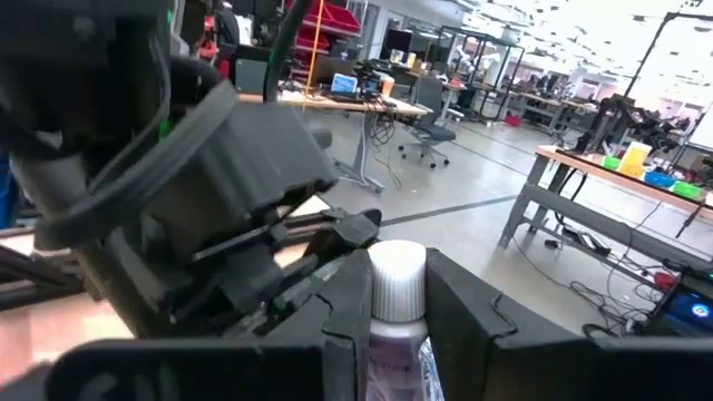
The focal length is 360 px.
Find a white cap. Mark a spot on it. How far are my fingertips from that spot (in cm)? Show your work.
Where the fingertips would meet: pixel (392, 264), depth: about 10.9 cm
White cap: pixel (397, 255), depth: about 9.7 cm
Ahead = object depth - fingertip depth = 9.7 - 10.9 = -1.2 cm
Right of the fingertips: about 0.0 cm
Down from the fingertips: about -0.4 cm
Total distance = sqrt(ahead^2 + right^2 + down^2) = sqrt((-1.2)^2 + 0.0^2 + (-0.4)^2) = 1.3 cm
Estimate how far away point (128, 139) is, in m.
0.131
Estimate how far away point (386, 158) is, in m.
4.160
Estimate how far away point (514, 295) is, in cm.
231.0
